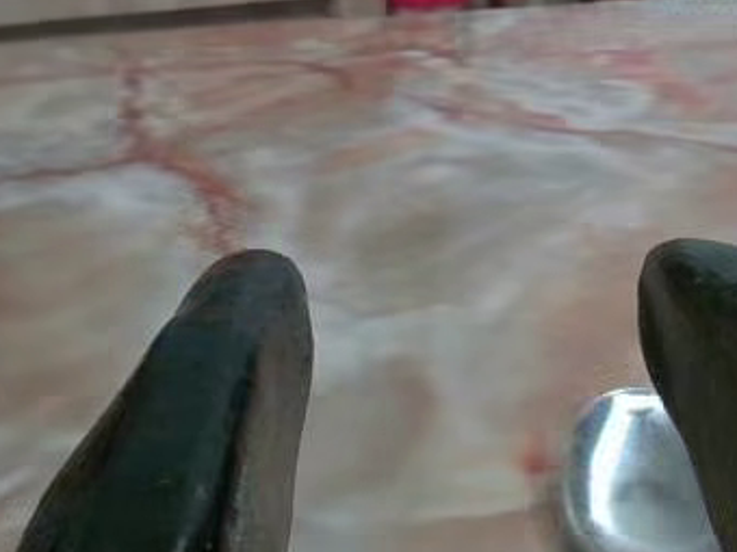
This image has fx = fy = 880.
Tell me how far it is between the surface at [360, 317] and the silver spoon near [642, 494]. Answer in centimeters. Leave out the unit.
12.9

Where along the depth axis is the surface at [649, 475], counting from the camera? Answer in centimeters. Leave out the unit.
19.3

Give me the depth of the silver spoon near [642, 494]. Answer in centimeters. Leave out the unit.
19.1

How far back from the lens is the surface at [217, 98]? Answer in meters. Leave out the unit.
0.560

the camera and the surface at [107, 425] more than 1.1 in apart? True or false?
true

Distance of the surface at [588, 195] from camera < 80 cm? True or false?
true

